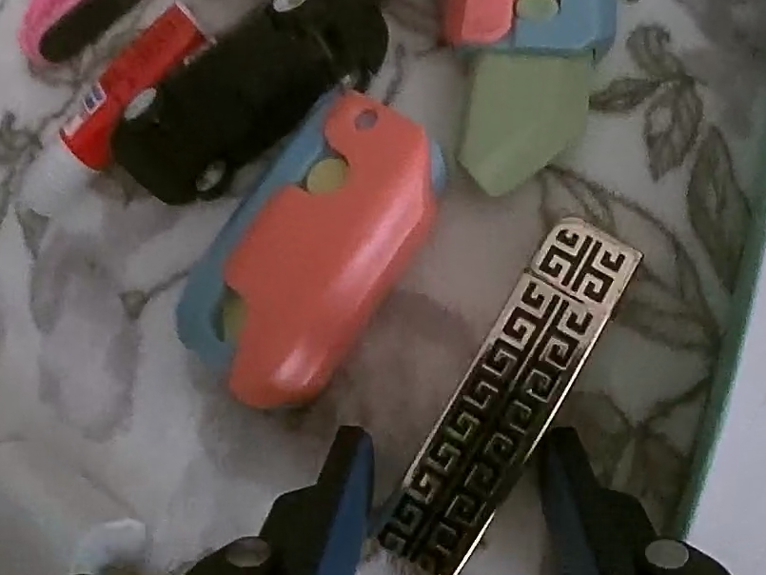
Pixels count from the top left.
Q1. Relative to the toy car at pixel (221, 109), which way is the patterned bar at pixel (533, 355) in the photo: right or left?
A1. right

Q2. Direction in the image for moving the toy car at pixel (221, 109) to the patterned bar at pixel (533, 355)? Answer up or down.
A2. down

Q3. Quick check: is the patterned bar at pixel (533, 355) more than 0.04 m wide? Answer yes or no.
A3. no

